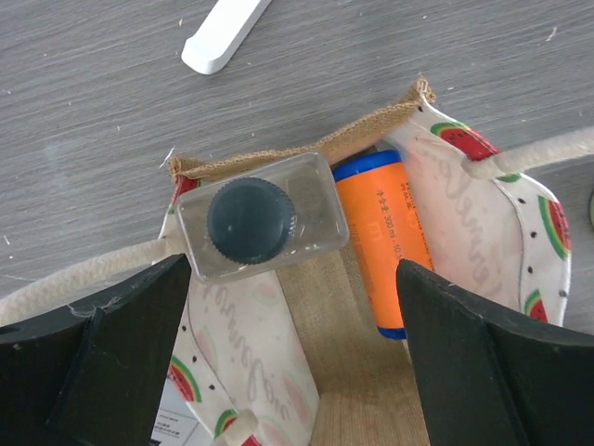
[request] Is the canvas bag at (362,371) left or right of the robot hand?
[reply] right
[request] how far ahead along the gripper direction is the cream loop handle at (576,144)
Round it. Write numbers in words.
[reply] two centimetres
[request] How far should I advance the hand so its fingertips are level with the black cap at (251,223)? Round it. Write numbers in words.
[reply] one centimetre
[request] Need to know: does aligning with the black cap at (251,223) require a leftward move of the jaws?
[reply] yes
